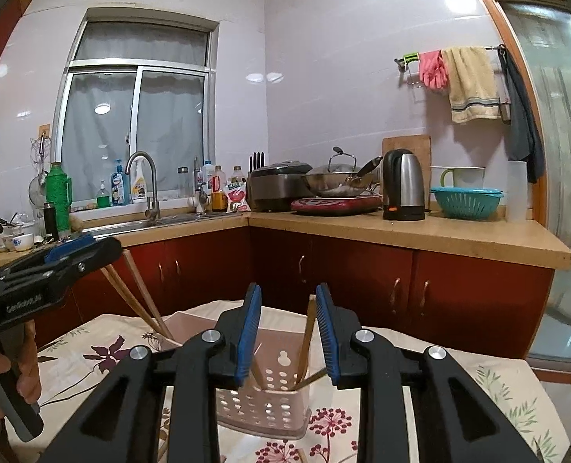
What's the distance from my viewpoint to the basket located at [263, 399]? The depth is 211 mm.
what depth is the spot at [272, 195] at The camera is 1121 mm from the spot at [272, 195].
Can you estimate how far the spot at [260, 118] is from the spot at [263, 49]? 692 mm
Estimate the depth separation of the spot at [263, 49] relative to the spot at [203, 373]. by 1552 mm
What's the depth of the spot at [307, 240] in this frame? That's 802 mm.
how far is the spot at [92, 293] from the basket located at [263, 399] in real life Around 782 mm.
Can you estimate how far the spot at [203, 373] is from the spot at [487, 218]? They're about 923 mm apart.
